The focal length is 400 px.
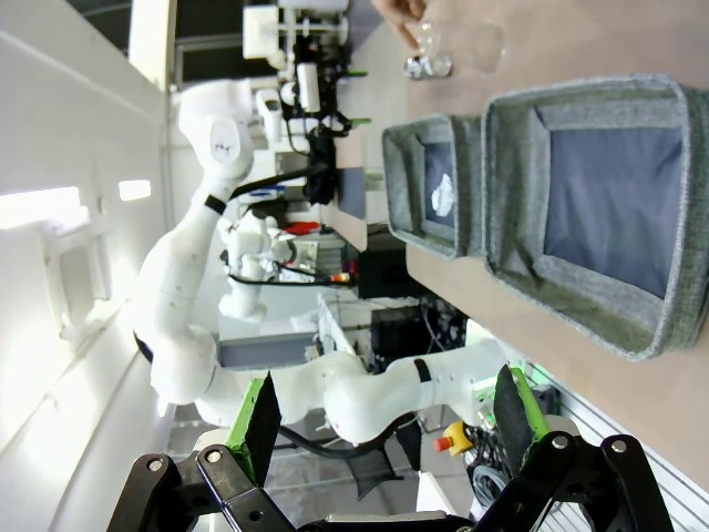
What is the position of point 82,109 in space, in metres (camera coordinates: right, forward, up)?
(-2.164, 2.546, 1.343)

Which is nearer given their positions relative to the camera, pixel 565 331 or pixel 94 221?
pixel 565 331

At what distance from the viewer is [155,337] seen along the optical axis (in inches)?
23.20

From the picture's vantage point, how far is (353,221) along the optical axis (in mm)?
2014

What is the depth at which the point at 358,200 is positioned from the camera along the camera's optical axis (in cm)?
190.5

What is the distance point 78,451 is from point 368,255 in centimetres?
216.6

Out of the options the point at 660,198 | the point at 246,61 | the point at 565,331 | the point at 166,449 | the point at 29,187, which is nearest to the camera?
the point at 660,198

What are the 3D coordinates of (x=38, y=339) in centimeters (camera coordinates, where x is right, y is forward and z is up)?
(-182.0, 183.0, -36.4)

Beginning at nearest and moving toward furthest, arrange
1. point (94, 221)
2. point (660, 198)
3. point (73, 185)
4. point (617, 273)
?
point (660, 198) → point (617, 273) → point (73, 185) → point (94, 221)

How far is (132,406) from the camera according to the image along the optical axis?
121.98 inches

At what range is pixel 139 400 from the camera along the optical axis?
129.47 inches

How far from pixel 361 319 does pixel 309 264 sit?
0.94 metres

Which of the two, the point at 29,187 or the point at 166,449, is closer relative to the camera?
the point at 29,187

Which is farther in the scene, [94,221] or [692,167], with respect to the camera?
[94,221]

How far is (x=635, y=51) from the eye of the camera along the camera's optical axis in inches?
11.09

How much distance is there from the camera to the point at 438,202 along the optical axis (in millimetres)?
710

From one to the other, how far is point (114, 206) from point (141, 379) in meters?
1.66

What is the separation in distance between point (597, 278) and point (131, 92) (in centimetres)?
469.3

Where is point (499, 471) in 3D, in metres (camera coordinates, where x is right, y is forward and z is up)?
(0.318, 0.775, -0.423)

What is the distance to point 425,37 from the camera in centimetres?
49.7

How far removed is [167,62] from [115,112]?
222.2 centimetres

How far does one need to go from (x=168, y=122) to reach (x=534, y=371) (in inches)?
231.35

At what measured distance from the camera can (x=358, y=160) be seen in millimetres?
1821
